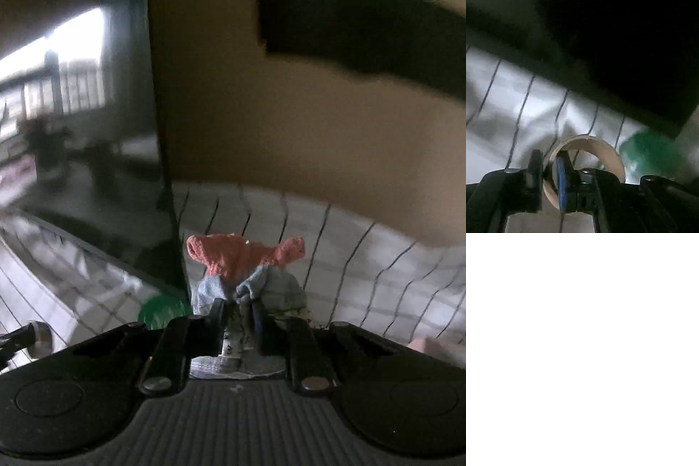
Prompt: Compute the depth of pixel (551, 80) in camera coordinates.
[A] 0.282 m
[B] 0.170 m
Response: A

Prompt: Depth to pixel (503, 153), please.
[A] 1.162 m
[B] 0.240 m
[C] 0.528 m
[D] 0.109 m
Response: B

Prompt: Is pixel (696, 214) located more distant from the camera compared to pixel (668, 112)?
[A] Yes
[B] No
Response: B

